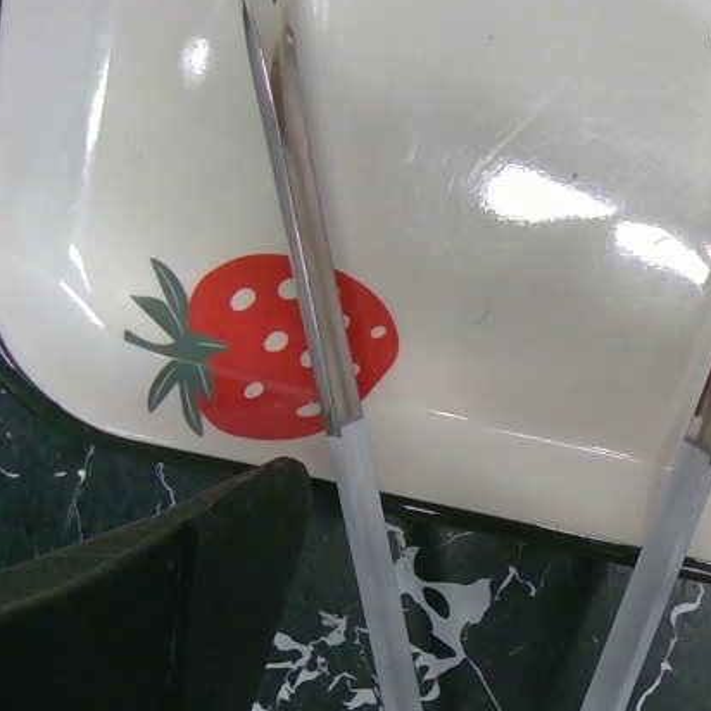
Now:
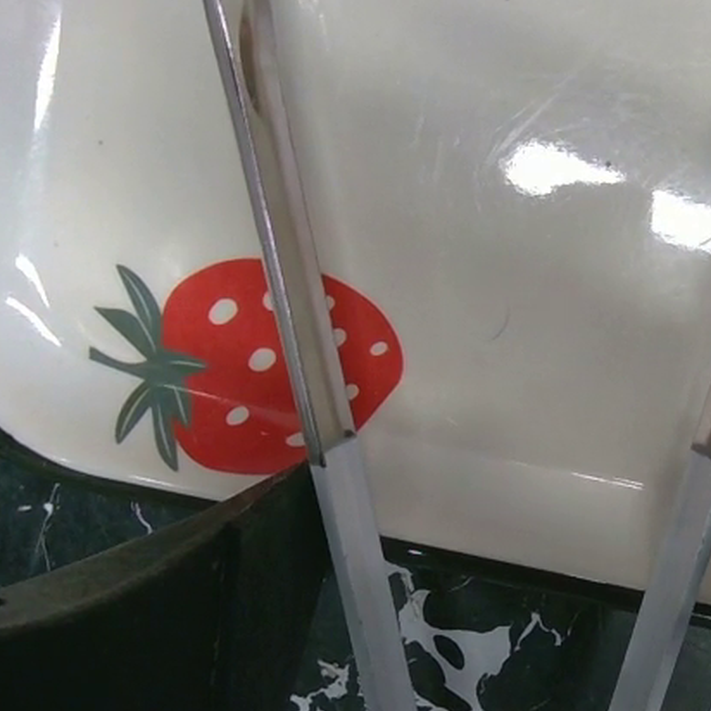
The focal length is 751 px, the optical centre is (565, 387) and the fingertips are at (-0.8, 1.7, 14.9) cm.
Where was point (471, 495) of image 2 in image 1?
[459, 458]
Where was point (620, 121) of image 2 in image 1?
[584, 140]
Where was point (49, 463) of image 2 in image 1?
[90, 428]
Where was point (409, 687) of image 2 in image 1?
[405, 639]
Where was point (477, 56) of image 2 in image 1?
[464, 85]
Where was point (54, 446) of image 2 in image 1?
[94, 414]
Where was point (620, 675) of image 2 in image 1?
[603, 642]
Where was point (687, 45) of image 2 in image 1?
[641, 77]
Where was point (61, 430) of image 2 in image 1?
[101, 400]
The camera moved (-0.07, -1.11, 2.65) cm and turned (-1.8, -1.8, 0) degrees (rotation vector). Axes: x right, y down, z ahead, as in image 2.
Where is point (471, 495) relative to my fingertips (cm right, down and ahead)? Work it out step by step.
Match in image 1: (459, 458)
Lens distortion: small
Corrected for the turn = (459, 458) rotated by (1.8, 1.8, 0) degrees = (483, 434)
Shift in y = 434 - 495 = -61 px
Pixels from centre = 434 - 387 = 47 px
Depth = (focal length × move down - pixels from centre × move ahead) / shift = (751 × (-1.11) - 47 × 2.65) / (-61) = (-833.61 - 124.55) / (-61) = -958.16 / (-61) = 15.7 cm
Right of the camera = (x - centre x) × depth / focal length = (471 - 565) × 15.7 / 751 = -2.0 cm
Down from the camera = (y - centre y) × depth / focal length = (495 - 387) × 15.7 / 751 = 2.3 cm
Offset = (right, down, depth) - fingertips = (-2.0, 2.3, 15.7) - (-0.8, 1.7, 14.9) = (-1.2, 0.6, 0.8) cm
Between the fingers? yes
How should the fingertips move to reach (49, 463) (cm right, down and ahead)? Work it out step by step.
Match in image 1: (90, 428)
Lens distortion: small
Corrected for the turn = (90, 428) rotated by (1.8, 1.8, 0) degrees = (123, 404)
Shift in x = 123 - 49 = 74 px
Pixels from centre = 123 - 565 = -442 px
Depth = (focal length × move right - pixels from centre × move ahead) / shift = (751 × (-0.07) - (-442) × 2.65) / 74 = (-52.57 - (-1171.3)) / 74 = 1118.73 / 74 = 15.1 cm
Right of the camera = (x - centre x) × depth / focal length = (49 - 565) × 15.1 / 751 = -10.4 cm
Down from the camera = (y - centre y) × depth / focal length = (463 - 387) × 15.1 / 751 = 1.5 cm
Offset = (right, down, depth) - fingertips = (-10.4, 1.5, 15.1) - (-0.8, 1.7, 14.9) = (-9.6, -0.2, 0.2) cm
Between the fingers? no
